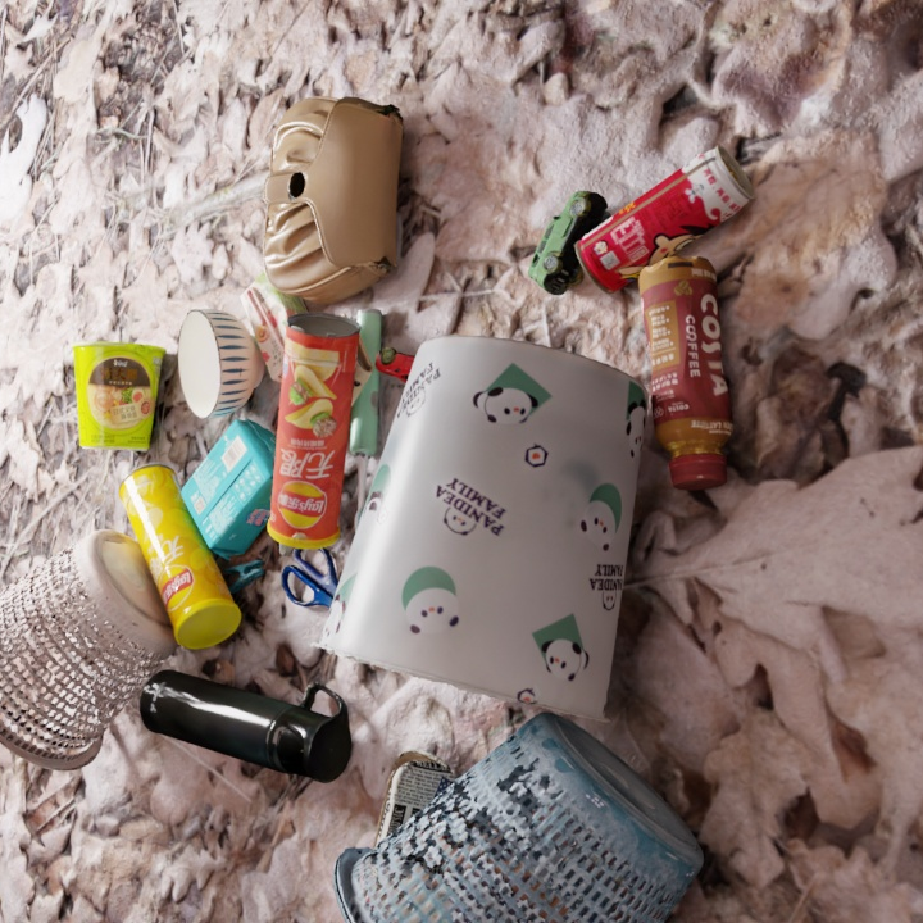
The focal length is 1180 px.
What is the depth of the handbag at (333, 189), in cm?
117.6
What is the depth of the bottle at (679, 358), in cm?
89.7
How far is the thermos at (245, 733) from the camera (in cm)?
116.8
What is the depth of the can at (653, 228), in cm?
93.6
